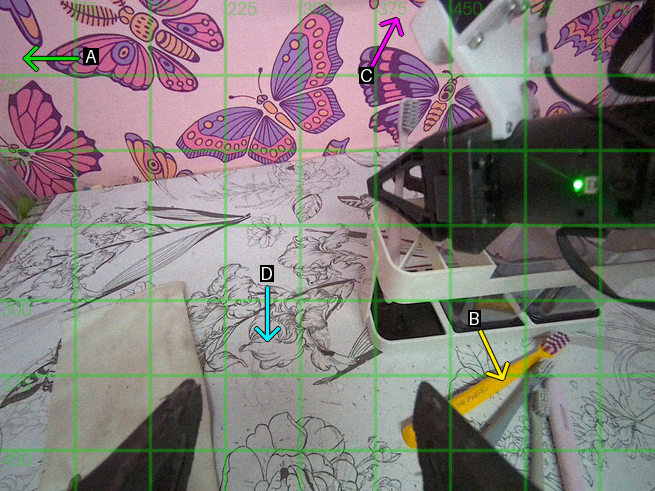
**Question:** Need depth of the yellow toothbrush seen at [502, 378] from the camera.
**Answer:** Around 26.0 cm

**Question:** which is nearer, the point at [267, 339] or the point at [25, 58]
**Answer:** The point at [267, 339]

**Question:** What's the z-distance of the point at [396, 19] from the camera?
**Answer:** Around 43.7 cm

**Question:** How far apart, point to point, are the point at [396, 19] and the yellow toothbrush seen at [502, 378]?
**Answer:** Around 48.2 cm

